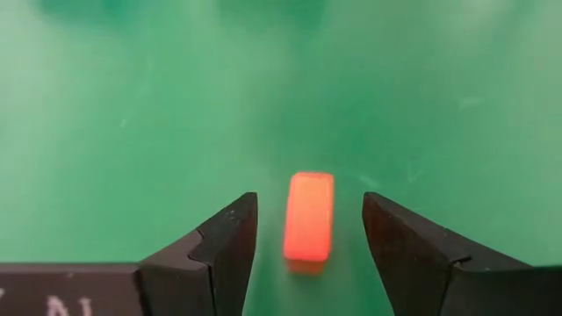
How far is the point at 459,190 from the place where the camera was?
0.133m

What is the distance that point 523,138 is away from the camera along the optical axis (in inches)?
5.65

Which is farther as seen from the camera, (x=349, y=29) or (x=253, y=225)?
(x=349, y=29)

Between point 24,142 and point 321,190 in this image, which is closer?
point 321,190

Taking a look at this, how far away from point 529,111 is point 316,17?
0.142m

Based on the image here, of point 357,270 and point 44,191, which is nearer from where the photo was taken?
point 357,270

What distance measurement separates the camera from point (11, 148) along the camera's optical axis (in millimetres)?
164

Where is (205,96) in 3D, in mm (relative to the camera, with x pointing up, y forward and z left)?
(39, 173, 48)

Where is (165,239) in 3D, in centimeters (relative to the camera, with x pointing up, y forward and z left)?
(-3.7, 13.2, 5.5)

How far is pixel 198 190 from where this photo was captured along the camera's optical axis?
5.61 inches

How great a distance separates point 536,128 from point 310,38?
0.455 feet

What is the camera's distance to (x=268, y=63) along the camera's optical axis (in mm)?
183

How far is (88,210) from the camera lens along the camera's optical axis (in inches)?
5.57

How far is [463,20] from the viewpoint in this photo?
19.0 cm

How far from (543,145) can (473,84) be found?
4.7cm

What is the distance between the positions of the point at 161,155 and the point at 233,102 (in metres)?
0.051

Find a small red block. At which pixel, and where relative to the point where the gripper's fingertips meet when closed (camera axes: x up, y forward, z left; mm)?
(309,217), offset (-2, -6, 1)

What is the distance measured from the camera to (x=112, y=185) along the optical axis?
0.484 ft
